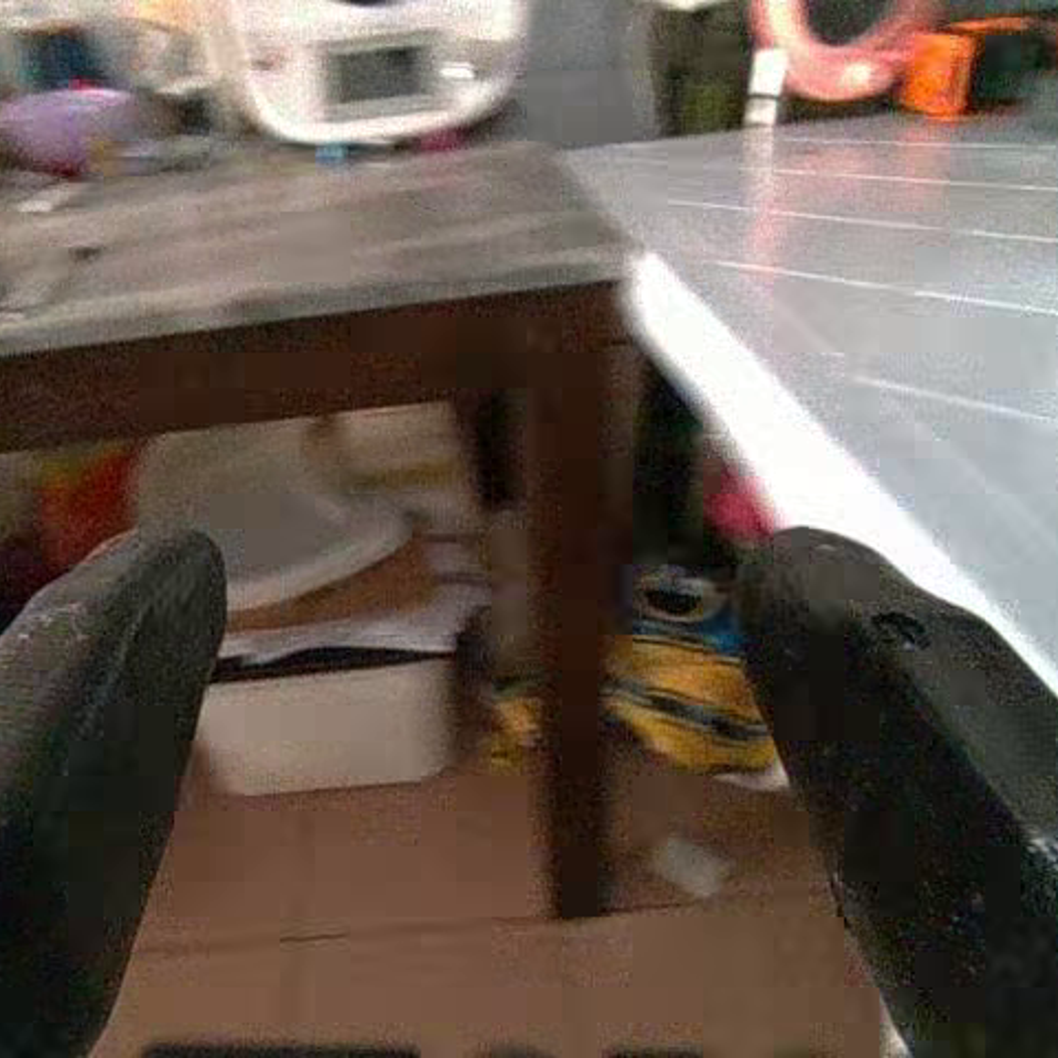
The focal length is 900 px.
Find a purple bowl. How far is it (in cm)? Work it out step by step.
Location: (51, 131)
Edge pixels: (1, 131), (139, 131)
Span in the image = 139 − 1 = 138 px
Physical span ≈ 13.4 cm
Depth = focal length × physical span / span in the image = 900 × 13.4 / 138 = 87.4 cm
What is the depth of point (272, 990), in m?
0.858
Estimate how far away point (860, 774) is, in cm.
7.6
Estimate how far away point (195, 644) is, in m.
0.092
